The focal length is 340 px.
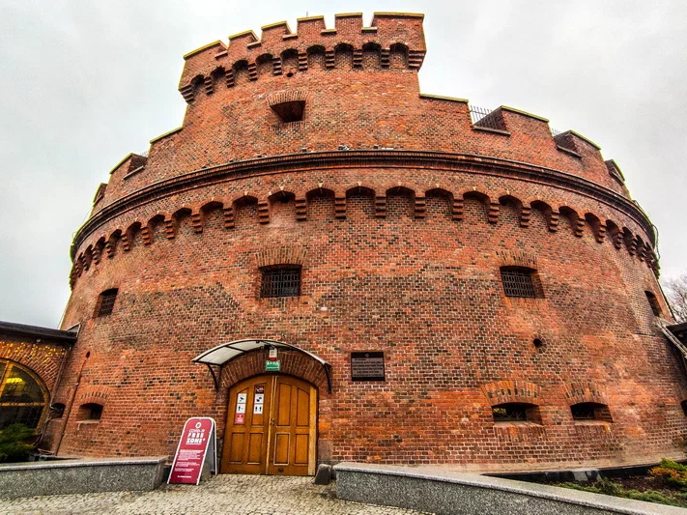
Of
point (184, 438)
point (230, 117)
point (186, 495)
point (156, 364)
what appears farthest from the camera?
point (230, 117)

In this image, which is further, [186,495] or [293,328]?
[293,328]

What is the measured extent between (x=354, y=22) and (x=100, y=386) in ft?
46.0

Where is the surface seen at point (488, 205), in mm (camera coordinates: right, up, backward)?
(4080, 1475, -9735)

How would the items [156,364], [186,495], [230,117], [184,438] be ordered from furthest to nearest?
[230,117]
[156,364]
[184,438]
[186,495]

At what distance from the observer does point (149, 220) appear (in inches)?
411

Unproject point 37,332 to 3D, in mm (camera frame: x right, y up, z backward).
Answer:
(-9250, -2272, -10027)

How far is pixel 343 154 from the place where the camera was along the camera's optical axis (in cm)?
963

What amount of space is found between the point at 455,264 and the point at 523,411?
12.2 feet

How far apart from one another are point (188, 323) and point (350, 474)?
5459 millimetres

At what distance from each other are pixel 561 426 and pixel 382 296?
4849 mm

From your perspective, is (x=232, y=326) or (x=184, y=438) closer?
(x=184, y=438)

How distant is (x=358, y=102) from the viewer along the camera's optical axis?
10962 millimetres

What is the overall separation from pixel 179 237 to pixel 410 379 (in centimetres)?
764

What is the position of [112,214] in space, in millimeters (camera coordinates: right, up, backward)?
(-8101, 1493, -11715)

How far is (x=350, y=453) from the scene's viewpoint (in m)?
7.09

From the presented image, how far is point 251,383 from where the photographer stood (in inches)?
319

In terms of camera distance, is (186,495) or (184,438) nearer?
(186,495)

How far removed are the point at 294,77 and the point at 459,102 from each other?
18.6 ft

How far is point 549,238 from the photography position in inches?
394

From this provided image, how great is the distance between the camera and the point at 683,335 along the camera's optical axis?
1030cm

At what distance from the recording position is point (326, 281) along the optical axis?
865 cm

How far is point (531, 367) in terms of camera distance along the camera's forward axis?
8.11m
